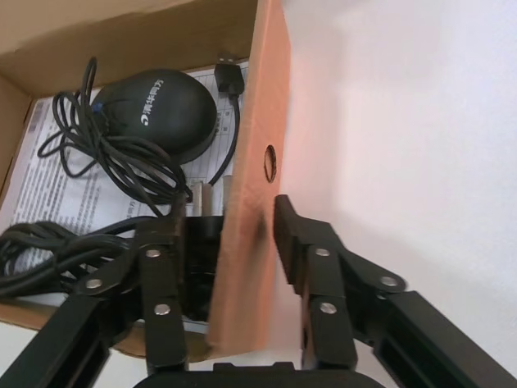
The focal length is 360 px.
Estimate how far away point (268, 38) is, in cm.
15.6
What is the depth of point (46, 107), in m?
0.29
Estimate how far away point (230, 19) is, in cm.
19.3
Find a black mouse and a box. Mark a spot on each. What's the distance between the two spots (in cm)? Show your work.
Black mouse: at (156, 106), depth ≈ 19.2 cm
Box: at (38, 37), depth ≈ 23.4 cm
Difference in the image plane ≈ 10.2 cm
Depth difference = 23.4 − 19.2 = 4.2 cm
Total distance = √(difference in the image plane² + depth difference²) = √(10.2² + 4.2²) = 11.0 cm
